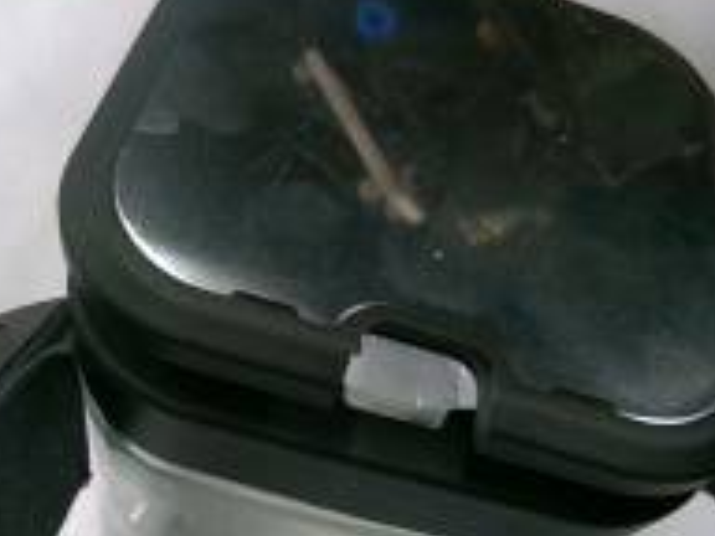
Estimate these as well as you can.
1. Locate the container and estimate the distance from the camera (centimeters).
400,240, 8.1cm
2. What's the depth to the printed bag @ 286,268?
Not found
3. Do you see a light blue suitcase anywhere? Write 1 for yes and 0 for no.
0
